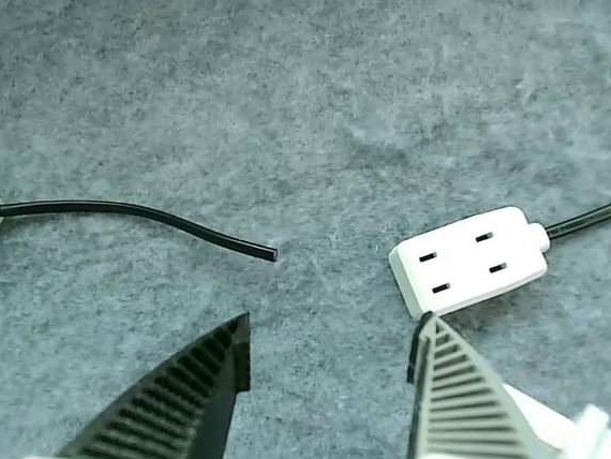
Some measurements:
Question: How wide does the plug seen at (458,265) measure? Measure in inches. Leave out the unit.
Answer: 1.1

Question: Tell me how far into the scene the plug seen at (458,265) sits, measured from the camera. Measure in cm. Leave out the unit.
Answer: 16.6

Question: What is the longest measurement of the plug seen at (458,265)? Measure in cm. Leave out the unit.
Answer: 5.4

